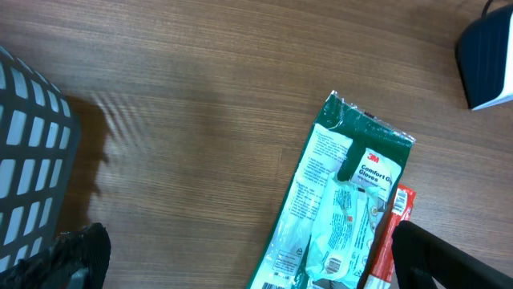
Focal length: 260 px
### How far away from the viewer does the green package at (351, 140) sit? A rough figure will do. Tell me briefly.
Roughly 0.33 metres.

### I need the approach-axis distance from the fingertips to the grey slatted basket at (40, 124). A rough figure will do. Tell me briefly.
Close to 0.12 metres.

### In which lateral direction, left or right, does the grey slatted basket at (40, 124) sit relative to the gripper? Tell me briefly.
I'd say left.

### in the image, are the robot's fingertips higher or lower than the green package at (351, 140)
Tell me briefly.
In the image, the robot's fingertips appear lower than the green package at (351, 140).

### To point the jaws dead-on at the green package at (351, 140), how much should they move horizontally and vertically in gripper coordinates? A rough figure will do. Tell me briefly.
Move 0.12 metres right and 0.07 metres down.

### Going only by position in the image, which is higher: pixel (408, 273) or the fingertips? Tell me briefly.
The fingertips are higher in the image.

